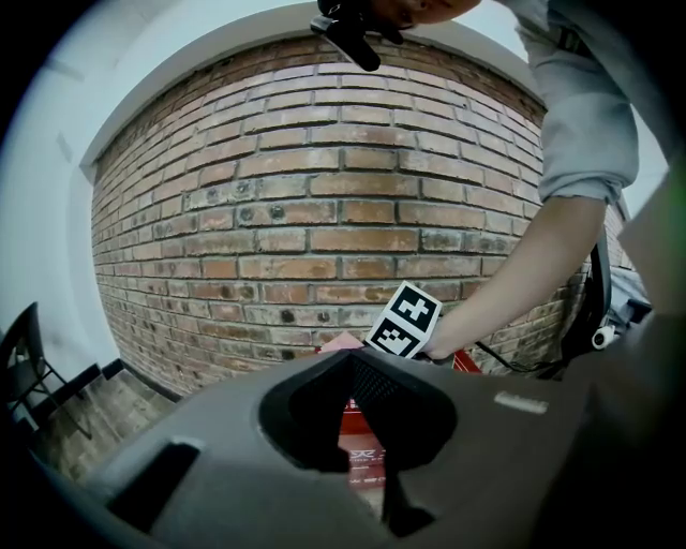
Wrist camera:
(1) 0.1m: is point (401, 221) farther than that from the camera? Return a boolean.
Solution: True
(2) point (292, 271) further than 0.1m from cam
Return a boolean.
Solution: True
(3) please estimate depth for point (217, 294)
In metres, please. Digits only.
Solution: 0.361
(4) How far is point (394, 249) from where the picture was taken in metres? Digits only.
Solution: 0.341
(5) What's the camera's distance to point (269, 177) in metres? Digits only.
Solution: 0.310
